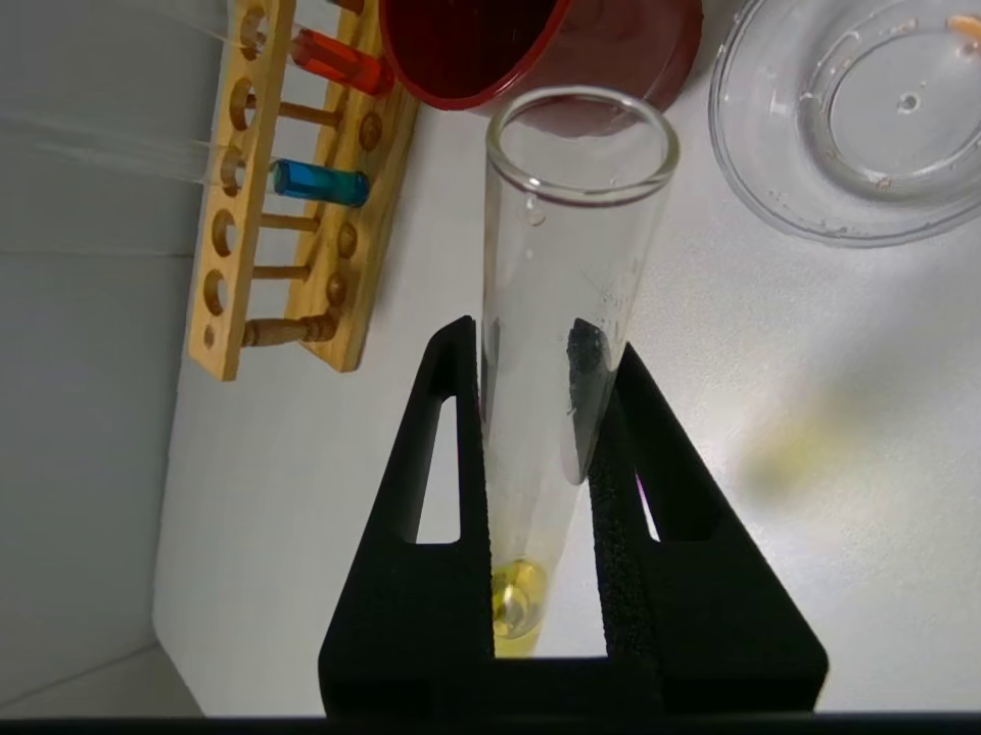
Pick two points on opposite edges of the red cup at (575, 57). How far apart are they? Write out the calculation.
Real span: about 11.0 cm
Opposite edges: (387, 57), (694, 57)
Span in pixels = 694 - 387 = 307 px
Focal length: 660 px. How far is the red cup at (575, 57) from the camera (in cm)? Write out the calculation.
Distance = focal length * real span / span in pixels = 660 * 11.0 / 307 = 23.6 cm
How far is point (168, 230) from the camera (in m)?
0.510
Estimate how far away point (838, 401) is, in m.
0.221
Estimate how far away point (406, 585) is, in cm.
7.6
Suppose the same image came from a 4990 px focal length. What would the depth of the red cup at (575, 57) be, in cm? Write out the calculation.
Distance = focal length * real span / span in pixels = 4990 * 11.0 / 307 = 178.8 cm
